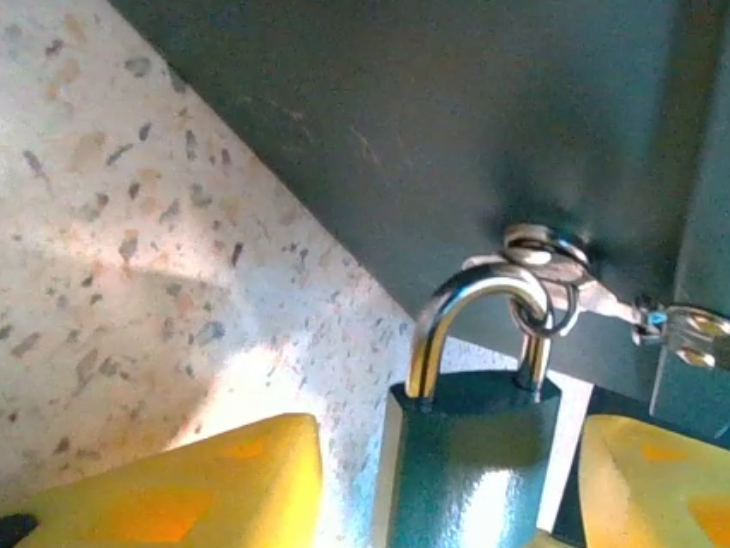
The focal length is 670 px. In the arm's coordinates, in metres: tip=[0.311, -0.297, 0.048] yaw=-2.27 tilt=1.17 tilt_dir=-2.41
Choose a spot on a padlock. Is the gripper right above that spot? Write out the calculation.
Padlock: at (466, 463)
Spot straight below the gripper: (449, 449)
Offset right in the image ≈ -0.004 m
Offset up in the image ≈ 0.003 m
Image right, in the arm's axes = (cos(yaw), sin(yaw)) = (cos(-2.27), sin(-2.27)) = (-0.644, -0.765)
Image up, in the arm's axes = (-sin(yaw), cos(yaw)) = (0.765, -0.644)
Move = offset right · image right + offset up · image up = -0.004 · (-0.644, -0.765) + 0.003 · (0.765, -0.644) = (0.005, 0.001) m
Target = tip + move = (0.311, -0.297) + (0.005, 0.001) = (0.316, -0.296) m
Length of the move = √(0.005² + 0.001²) = 0.005 m
Lined up (within 0.02 m)? 0.005 < 0.02, so yes
